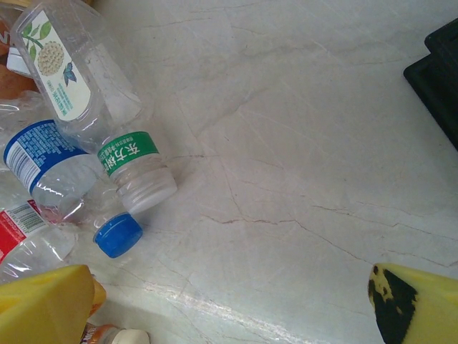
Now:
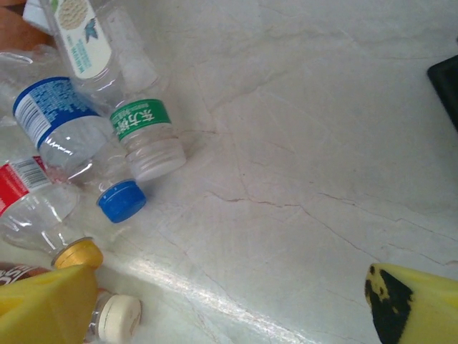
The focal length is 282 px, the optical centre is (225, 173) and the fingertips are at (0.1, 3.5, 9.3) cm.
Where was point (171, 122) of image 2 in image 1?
[158, 151]
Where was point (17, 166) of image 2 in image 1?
[12, 213]
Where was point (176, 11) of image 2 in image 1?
[153, 42]
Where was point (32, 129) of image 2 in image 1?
[23, 175]
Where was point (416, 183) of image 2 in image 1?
[409, 185]
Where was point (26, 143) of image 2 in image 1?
[20, 188]
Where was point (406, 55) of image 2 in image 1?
[381, 59]
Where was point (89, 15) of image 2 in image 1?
[66, 60]
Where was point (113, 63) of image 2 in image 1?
[93, 103]
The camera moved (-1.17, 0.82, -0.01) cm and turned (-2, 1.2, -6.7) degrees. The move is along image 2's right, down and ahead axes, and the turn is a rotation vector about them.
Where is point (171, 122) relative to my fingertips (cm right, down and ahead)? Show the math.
In image 1: (158, 151)
Lens distortion: small
Corrected for the turn = (158, 151) rotated by (2, -1.2, 6.7) degrees = (155, 133)
Disparity in x = 155 - 171 = -16 px
Pixels from centre = 155 - 225 = -70 px
Depth = (focal length * move right - pixels from centre * move ahead) / disparity = (282 * (-1.17) - (-70) * (-0.01)) / (-16) = (-329.94 - 0.7) / (-16) = -330.64 / (-16) = 20.7 cm
Right of the camera = (x - centre x) * depth / focal length = (171 - 225) * 20.7 / 282 = -4.0 cm
Down from the camera = (y - centre y) * depth / focal length = (122 - 173) * 20.7 / 282 = -3.7 cm
Offset = (right, down, depth) - fingertips = (-4.0, -3.7, 20.7) - (0.1, 3.5, 9.3) = (-4.1, -7.2, 11.4) cm
Is that point where the fingertips would close? no
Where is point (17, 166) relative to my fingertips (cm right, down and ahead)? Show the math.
In image 1: (12, 213)
Lens distortion: small
Corrected for the turn = (12, 213) rotated by (2, -1.2, 6.7) degrees = (1, 178)
Disparity in x = 1 - 17 = -16 px
Pixels from centre = 1 - 225 = -224 px
Depth = (focal length * move right - pixels from centre * move ahead) / disparity = (282 * (-1.17) - (-224) * (-0.01)) / (-16) = (-329.94 - 2.24) / (-16) = -332.18 / (-16) = 20.8 cm
Right of the camera: about -15.6 cm
Down from the camera: about -0.5 cm
Offset = (right, down, depth) - fingertips = (-15.6, -0.5, 20.8) - (0.1, 3.5, 9.3) = (-15.7, -4.0, 11.5) cm
Is that point where the fingertips would close? no
